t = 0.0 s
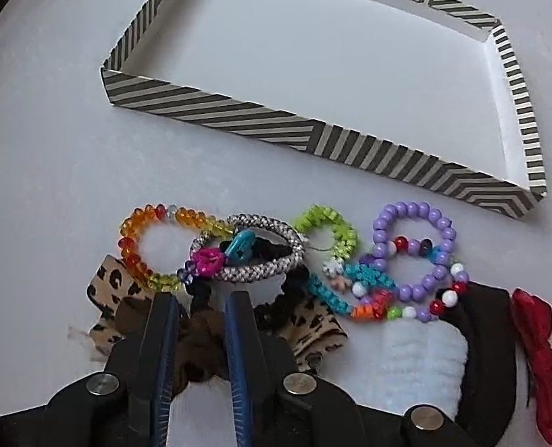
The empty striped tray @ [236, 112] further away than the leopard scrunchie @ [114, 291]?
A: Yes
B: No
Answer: A
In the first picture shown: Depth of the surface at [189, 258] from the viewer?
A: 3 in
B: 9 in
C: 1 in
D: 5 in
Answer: B
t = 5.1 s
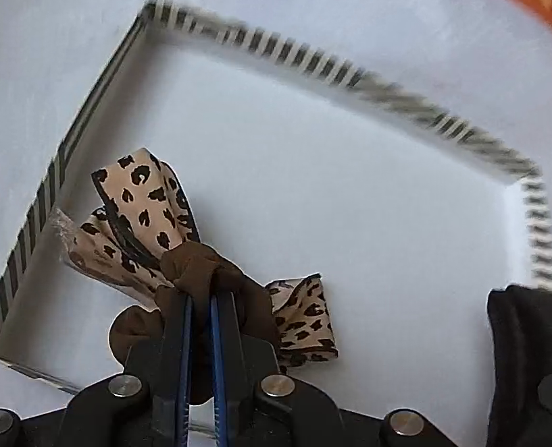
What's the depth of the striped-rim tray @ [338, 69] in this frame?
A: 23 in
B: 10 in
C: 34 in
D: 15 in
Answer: B
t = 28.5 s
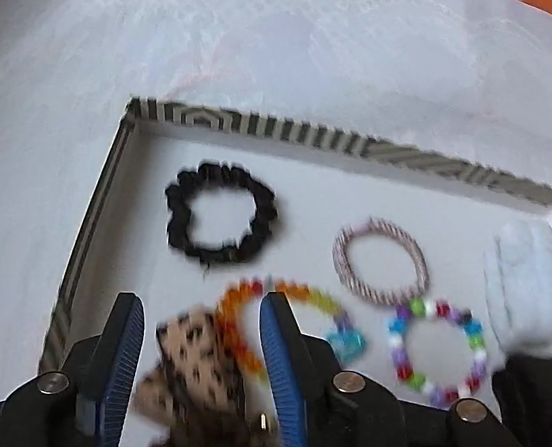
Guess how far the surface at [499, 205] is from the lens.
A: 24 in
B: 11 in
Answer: B
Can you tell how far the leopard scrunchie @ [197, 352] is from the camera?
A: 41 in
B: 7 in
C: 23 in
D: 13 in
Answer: B
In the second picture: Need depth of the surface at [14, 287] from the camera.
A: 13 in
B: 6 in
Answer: B
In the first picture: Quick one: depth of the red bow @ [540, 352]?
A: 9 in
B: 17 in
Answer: A
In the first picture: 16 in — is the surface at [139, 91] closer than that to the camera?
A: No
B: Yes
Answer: B
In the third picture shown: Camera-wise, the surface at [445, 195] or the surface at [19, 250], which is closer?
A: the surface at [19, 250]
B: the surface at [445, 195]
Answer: A
